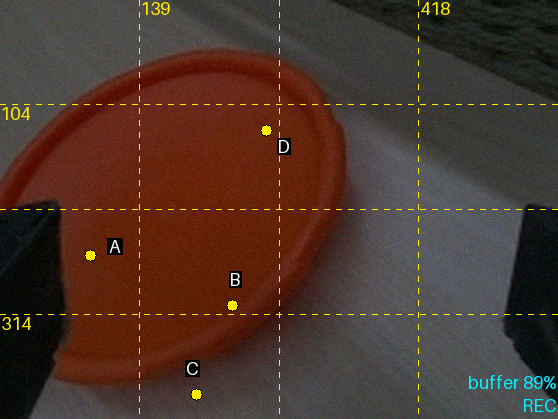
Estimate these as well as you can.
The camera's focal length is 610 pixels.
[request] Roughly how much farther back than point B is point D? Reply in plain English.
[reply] The range offset of point D beyond point B is 4.0 cm.
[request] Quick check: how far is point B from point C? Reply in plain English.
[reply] Taking depth into account, point B and point C are 3.2 cm apart.
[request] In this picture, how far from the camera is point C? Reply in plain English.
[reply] In camera coordinates, point C has a depth of 19.7 cm.
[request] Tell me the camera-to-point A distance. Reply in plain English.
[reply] The z-distance from the camera to point A is 23.6 cm.
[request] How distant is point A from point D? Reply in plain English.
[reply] A string stretched from point D to point A would measure 8.5 cm.
